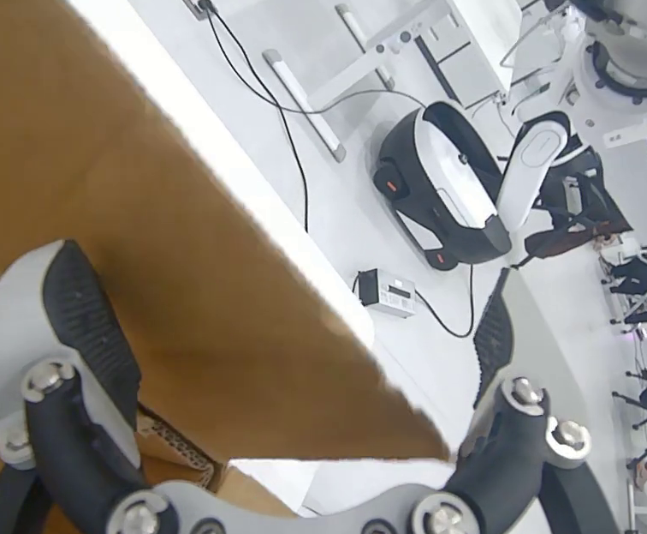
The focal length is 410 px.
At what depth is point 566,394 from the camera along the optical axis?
9.1 centimetres

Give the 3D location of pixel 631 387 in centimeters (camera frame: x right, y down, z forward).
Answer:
(308.5, 121.5, 422.1)

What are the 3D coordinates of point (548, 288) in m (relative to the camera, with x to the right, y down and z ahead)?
(1.719, 0.163, 3.236)

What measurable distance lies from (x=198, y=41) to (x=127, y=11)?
990 mm

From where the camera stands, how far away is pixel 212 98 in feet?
4.034

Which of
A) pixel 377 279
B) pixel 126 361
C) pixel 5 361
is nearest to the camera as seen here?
pixel 5 361

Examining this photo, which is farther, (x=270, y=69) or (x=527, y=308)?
(x=270, y=69)

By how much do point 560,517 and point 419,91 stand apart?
100.77 inches

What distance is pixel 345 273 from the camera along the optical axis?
59.00 inches

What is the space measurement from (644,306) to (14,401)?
578.0cm

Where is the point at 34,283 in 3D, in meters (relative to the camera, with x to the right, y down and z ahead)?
(-0.062, 0.004, 0.082)

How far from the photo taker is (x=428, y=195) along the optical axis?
1641mm

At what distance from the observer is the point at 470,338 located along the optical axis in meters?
2.040

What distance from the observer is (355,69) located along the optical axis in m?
1.336

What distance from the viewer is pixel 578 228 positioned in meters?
2.375

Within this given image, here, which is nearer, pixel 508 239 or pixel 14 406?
pixel 14 406

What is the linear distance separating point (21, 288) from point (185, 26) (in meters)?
1.417

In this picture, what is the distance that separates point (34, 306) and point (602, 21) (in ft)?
0.946

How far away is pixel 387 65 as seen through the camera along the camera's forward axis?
2.162 metres

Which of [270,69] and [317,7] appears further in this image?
[317,7]

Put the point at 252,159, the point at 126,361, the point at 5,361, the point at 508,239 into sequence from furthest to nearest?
1. the point at 508,239
2. the point at 252,159
3. the point at 126,361
4. the point at 5,361

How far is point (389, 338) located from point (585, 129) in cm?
132.7

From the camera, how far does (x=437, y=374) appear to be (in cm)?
176.0
